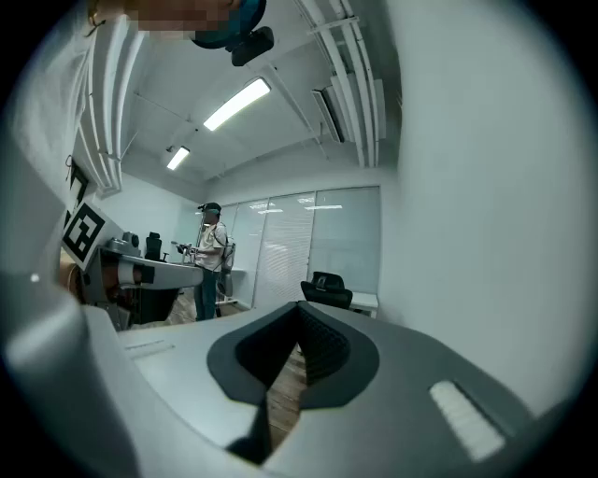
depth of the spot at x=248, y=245 2.91 m
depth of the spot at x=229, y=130 2.24 m
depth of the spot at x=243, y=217 3.16 m
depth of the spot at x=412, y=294 1.03 m
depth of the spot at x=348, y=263 1.94 m
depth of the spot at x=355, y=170 2.14 m
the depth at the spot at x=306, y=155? 2.67 m
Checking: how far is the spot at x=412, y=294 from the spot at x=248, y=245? 2.87 m
